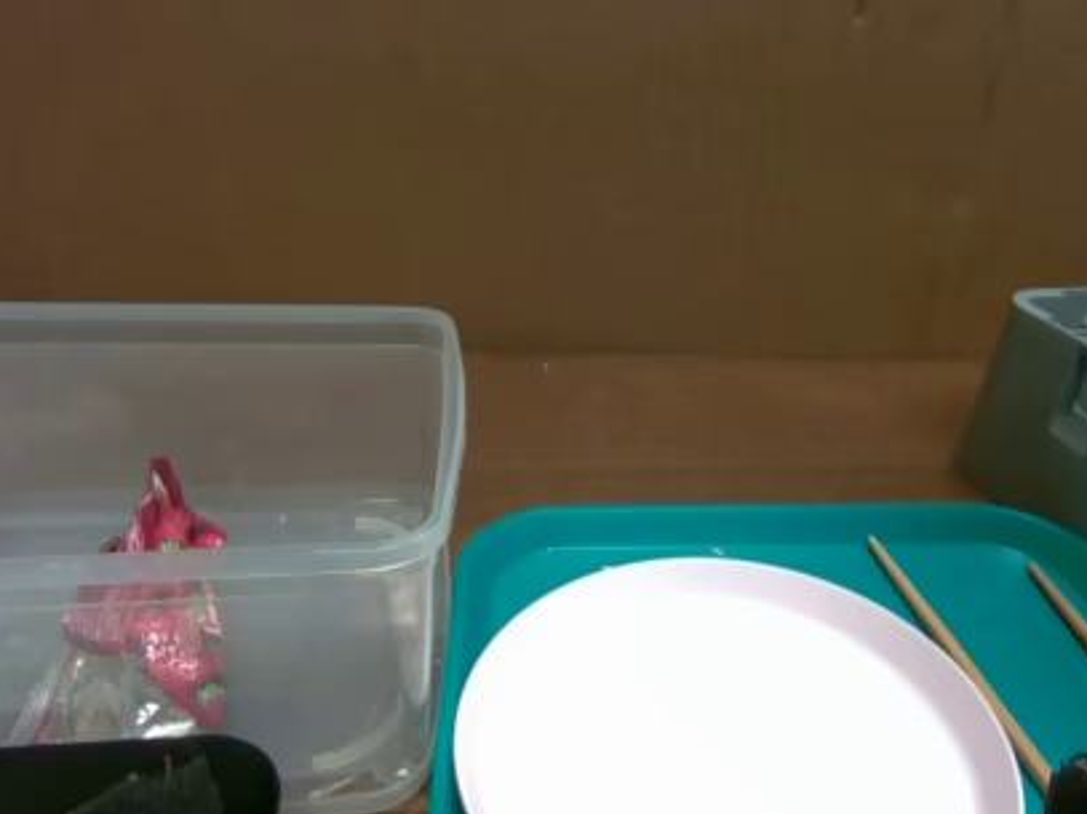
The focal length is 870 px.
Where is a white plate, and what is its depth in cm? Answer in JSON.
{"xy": [735, 772], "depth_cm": 29.7}
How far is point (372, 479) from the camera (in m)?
0.407
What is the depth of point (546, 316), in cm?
60.4
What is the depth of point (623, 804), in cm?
28.2
